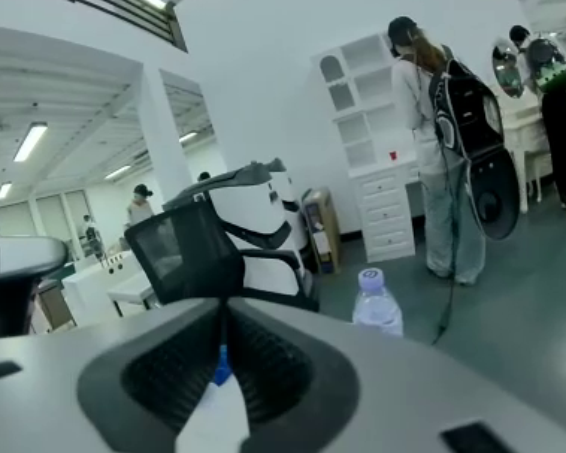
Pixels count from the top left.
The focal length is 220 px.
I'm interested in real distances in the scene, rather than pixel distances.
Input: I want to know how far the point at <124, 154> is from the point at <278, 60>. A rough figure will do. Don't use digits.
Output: Four hundred twenty-three centimetres
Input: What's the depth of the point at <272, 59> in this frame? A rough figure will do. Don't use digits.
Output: One hundred ninety-six centimetres
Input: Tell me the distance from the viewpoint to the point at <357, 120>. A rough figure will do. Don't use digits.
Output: One hundred ninety centimetres
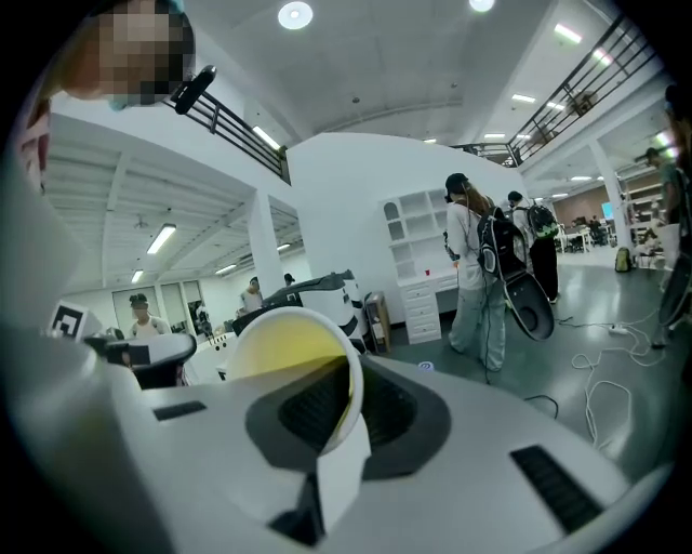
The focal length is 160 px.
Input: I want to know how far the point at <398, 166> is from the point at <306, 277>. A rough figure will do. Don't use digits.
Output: Three hundred eighty-seven centimetres
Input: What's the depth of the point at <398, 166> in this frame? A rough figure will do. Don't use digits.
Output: Two hundred thirteen centimetres
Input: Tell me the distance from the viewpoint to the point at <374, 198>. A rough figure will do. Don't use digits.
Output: Two hundred twenty-five centimetres
